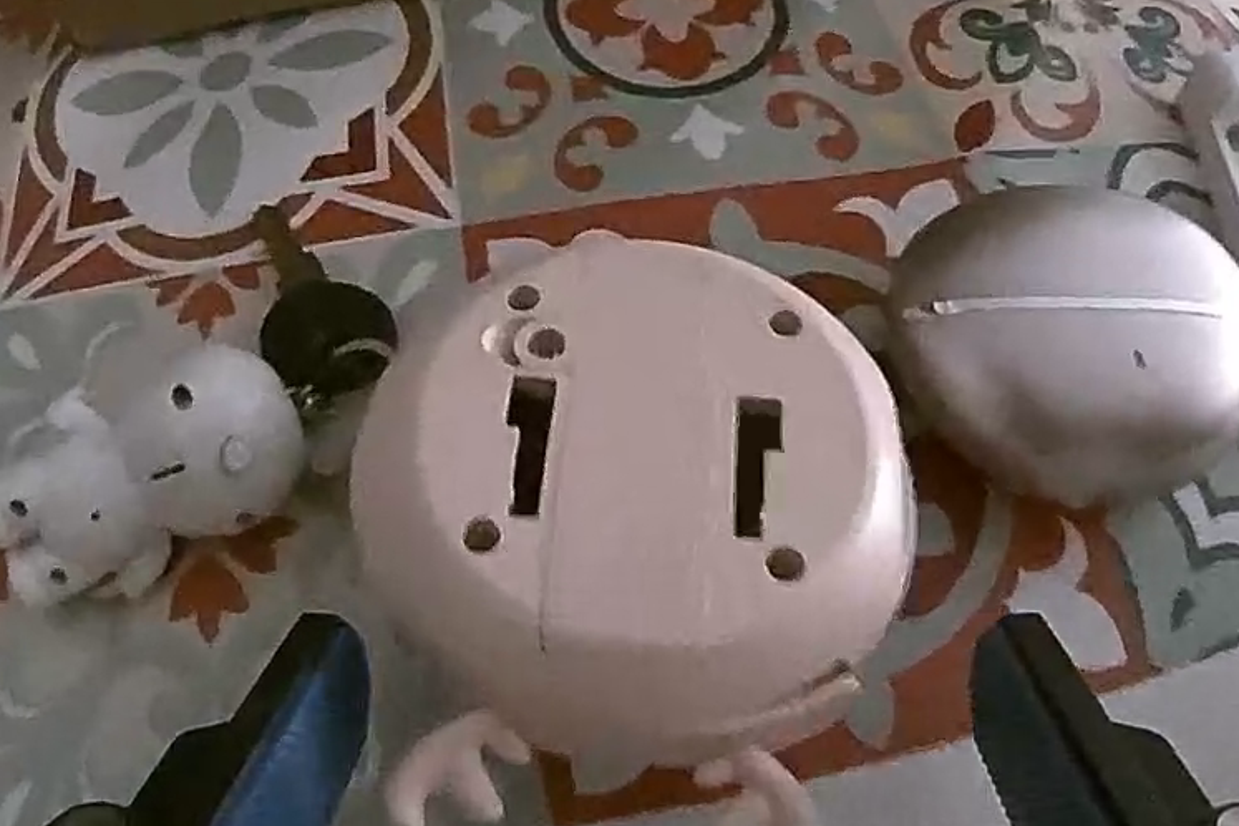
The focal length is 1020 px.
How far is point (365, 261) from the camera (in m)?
0.17
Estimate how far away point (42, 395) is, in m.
0.15
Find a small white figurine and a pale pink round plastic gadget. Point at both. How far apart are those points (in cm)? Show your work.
Small white figurine: pixel (196, 447), depth: about 12.5 cm
Pale pink round plastic gadget: pixel (629, 493), depth: about 11.2 cm
Offset across the image: about 5.8 cm
Depth offset = 12.5 - 11.2 = 1.3 cm
Distance = sqrt(offset across the image^2 + depth offset^2) = sqrt(5.8^2 + 1.3^2) = 5.9 cm
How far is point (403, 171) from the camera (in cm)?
17.6
